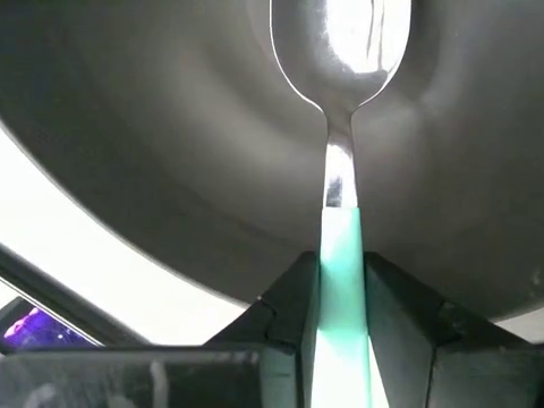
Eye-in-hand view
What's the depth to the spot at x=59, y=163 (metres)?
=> Approximately 0.104 metres
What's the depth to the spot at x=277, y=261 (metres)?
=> Approximately 0.119 metres
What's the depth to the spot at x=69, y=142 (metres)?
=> Approximately 0.106 metres
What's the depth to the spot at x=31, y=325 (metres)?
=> Approximately 1.936 metres
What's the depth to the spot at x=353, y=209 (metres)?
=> Approximately 0.102 metres
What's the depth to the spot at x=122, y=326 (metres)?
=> Approximately 0.437 metres
